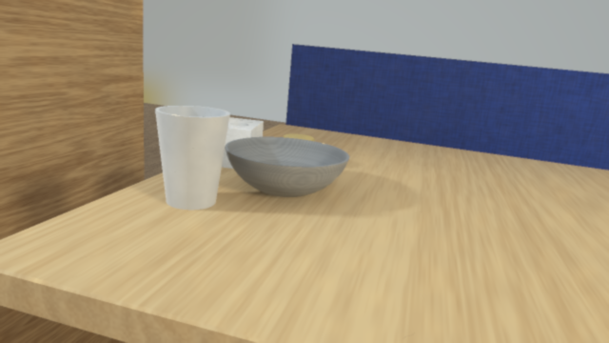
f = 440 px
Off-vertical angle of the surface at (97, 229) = 90°
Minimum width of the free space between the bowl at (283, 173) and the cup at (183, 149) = 15 mm
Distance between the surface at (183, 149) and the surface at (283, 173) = 104 mm
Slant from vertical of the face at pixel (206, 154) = 7°
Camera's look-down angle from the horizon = 16°
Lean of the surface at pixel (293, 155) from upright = 33°
